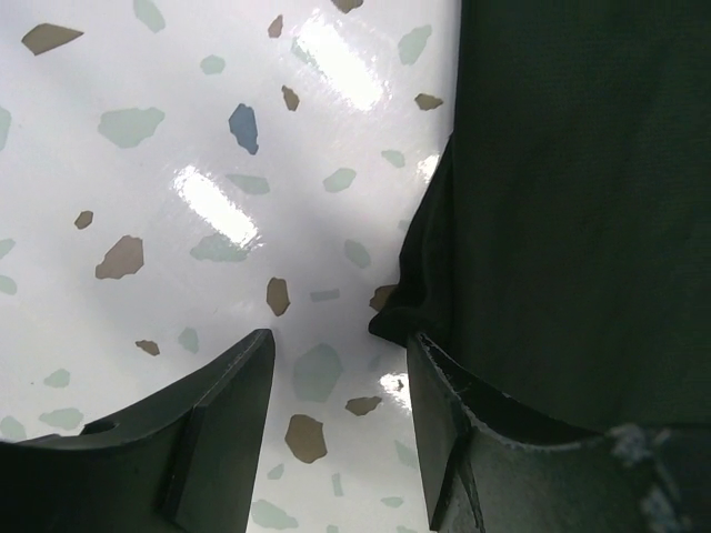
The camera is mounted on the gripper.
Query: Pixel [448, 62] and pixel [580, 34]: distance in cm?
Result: The distance is about 4.3 centimeters.
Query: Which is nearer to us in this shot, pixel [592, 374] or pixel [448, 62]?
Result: Should be pixel [448, 62].
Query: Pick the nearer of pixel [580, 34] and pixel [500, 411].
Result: Pixel [500, 411] is the nearer one.
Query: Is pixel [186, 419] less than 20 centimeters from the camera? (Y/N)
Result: Y
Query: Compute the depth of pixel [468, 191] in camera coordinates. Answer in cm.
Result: Maybe 14.6 centimeters.
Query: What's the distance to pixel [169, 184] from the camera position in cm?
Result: About 14.5 centimeters from the camera.
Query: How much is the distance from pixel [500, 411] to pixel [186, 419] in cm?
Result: Best guess: 5.8 centimeters.
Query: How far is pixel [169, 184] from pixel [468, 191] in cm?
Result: Around 10.1 centimeters.
